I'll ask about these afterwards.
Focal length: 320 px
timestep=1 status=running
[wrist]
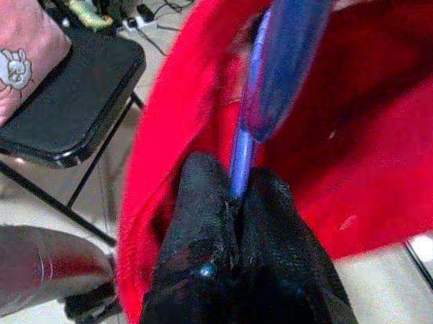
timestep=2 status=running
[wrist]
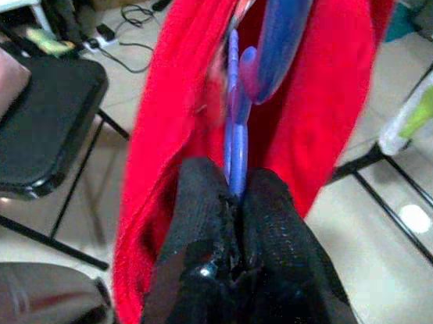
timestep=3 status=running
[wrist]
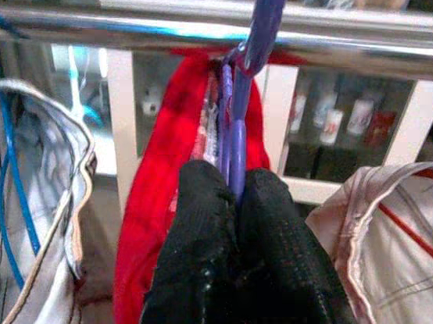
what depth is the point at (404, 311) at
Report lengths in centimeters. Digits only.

28.3

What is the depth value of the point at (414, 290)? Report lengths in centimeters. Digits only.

27.4

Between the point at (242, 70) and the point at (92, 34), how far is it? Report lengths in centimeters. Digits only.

13.1

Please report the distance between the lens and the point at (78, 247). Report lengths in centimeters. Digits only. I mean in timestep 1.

44.3

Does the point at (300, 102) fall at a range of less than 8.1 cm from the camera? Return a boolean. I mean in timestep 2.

False

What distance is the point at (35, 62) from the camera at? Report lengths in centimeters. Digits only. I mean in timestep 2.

81.6

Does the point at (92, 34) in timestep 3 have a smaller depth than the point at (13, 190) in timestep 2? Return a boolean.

True

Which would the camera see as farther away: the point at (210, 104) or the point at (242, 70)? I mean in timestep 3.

point at (210, 104)

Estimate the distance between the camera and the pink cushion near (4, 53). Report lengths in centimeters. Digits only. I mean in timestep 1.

58.3

